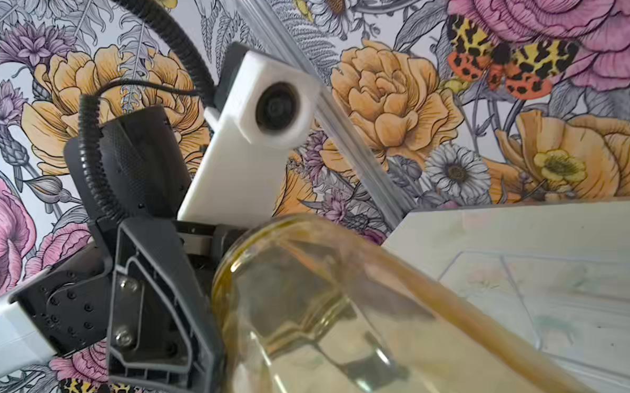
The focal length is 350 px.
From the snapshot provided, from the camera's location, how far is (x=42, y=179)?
584 mm

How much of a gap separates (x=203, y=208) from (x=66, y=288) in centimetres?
12.1

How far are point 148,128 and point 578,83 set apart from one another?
50.4 centimetres

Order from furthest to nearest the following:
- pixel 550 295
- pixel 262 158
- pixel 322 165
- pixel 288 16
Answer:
pixel 322 165, pixel 288 16, pixel 550 295, pixel 262 158

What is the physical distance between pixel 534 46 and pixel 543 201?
0.242 m

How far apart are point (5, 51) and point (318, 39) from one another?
1.848 feet

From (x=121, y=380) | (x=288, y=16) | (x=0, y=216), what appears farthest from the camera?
(x=288, y=16)

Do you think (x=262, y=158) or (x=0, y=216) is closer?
(x=262, y=158)

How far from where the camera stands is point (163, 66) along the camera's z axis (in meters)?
0.700

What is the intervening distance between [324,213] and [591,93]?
1.545 ft

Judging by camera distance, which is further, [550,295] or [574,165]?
[574,165]

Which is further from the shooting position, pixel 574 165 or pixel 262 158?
pixel 574 165

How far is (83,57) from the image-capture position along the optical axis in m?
0.635

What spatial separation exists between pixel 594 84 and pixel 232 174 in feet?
1.604

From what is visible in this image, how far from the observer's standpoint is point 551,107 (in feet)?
1.782

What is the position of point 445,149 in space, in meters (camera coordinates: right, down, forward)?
(0.226, -0.070, 0.714)

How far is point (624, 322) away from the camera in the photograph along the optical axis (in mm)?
392

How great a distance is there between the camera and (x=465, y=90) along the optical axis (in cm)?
60.8

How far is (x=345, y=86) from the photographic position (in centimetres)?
78.1

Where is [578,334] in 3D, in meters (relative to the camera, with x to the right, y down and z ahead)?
(0.270, 0.139, 0.405)

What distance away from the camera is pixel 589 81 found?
496 mm

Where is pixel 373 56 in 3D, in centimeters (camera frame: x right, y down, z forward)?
(9.1, -21.9, 68.9)

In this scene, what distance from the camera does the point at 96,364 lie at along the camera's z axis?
0.589m
